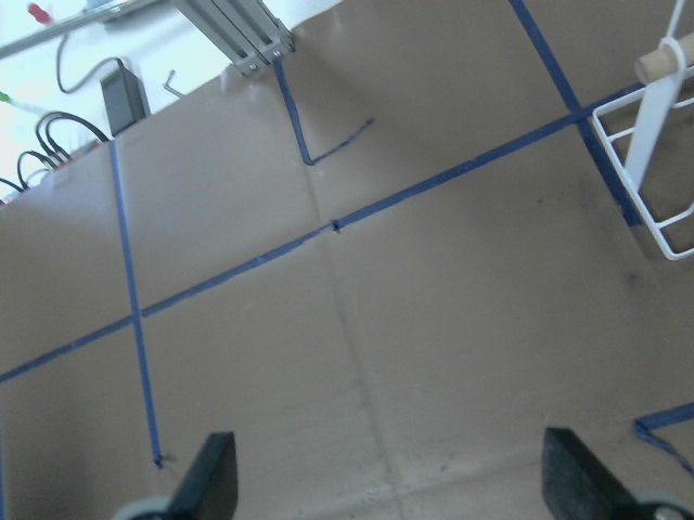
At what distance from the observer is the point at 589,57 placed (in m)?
0.427

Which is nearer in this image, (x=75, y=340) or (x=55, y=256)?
(x=75, y=340)

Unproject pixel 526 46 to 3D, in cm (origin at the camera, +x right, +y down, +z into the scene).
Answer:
(15.9, -19.2, 45.1)

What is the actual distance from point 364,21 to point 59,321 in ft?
1.625

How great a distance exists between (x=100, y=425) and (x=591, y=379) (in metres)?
0.492

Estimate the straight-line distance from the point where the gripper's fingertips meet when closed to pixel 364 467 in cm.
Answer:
29.1

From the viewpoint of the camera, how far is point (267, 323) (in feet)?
1.618

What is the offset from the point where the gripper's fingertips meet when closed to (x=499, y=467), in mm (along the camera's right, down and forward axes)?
(103, 101, 226)

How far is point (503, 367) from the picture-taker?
0.400 meters

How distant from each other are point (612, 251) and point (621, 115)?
113 mm

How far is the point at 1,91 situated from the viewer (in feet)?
2.869

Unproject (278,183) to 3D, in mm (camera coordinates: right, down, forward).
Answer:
(-74, -79, 524)

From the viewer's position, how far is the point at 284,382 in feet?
1.548

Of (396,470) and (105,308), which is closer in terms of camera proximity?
(396,470)

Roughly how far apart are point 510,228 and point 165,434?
1.284 feet

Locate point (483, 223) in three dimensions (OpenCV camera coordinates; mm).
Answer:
(114, -31, 432)

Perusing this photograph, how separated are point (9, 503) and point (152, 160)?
43.2 cm

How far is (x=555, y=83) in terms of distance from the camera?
0.434 metres

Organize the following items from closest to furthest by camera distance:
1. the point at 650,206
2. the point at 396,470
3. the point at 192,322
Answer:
the point at 650,206 < the point at 396,470 < the point at 192,322

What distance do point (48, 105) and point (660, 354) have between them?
0.923 metres

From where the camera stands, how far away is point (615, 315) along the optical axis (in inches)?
14.87

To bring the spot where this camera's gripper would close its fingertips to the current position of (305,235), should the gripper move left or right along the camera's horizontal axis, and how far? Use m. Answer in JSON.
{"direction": "left", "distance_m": 0.055}

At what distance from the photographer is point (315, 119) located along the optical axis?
52.3 cm

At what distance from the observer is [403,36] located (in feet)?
1.649

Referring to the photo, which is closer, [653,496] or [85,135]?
[653,496]

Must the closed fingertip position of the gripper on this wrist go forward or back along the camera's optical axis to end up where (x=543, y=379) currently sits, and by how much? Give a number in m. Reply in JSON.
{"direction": "forward", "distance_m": 0.227}

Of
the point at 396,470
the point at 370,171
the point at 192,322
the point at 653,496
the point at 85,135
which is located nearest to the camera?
the point at 653,496
